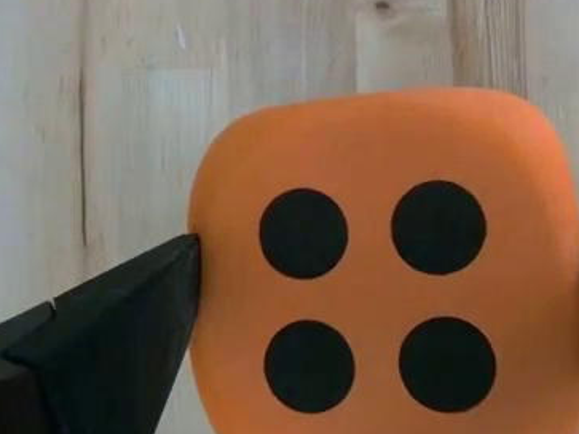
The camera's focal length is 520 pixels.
fingertips to the soft orange-red die at (x=391, y=340) = 2 centimeters
